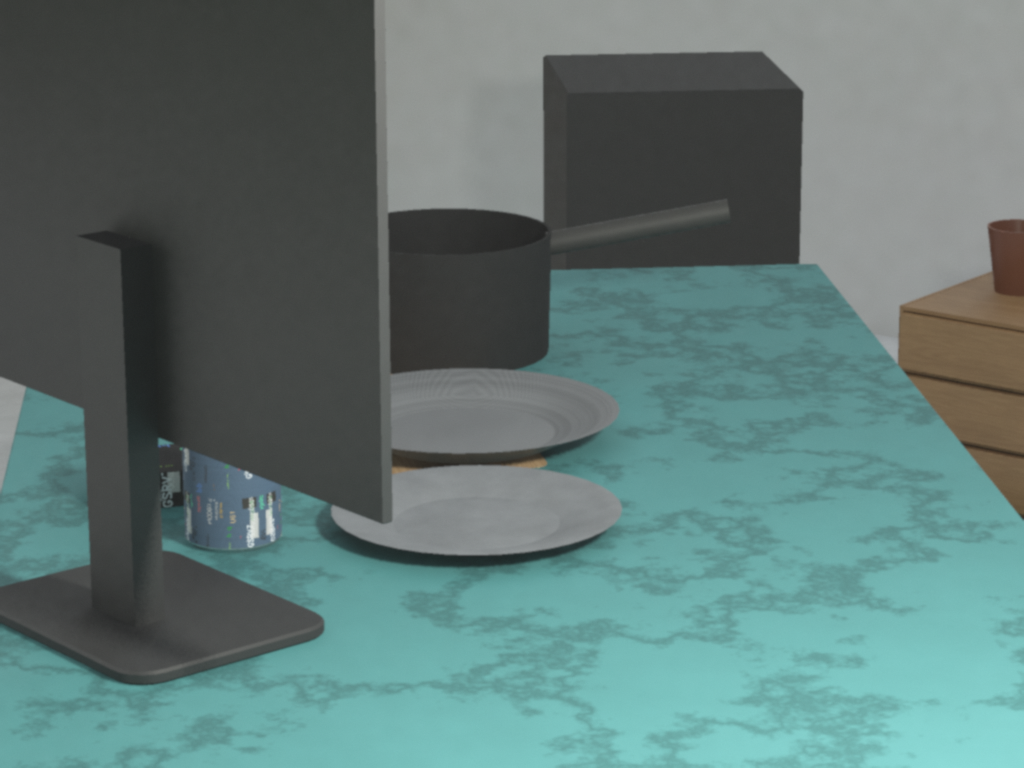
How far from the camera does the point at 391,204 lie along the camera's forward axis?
6.60m

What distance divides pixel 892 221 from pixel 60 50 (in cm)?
385.0

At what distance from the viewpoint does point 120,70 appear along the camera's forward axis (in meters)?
2.05

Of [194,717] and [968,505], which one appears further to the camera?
[968,505]

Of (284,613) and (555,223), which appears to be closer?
(284,613)

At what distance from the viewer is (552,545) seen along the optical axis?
2.27m

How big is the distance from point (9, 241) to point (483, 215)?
79.9 centimetres

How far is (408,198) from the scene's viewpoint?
6565mm

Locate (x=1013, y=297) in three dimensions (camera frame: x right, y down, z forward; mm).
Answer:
(714, -123, 4325)

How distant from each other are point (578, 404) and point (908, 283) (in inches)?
128.73

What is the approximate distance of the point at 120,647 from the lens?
2078mm

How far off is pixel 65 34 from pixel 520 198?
4.29m

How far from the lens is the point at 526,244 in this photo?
2903 millimetres

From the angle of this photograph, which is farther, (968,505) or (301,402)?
(968,505)

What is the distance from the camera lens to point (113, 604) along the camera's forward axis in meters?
2.13

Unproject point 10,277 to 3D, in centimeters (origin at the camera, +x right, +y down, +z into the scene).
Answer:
(-36.6, -7.8, 221.5)

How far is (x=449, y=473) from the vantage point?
244.8 cm
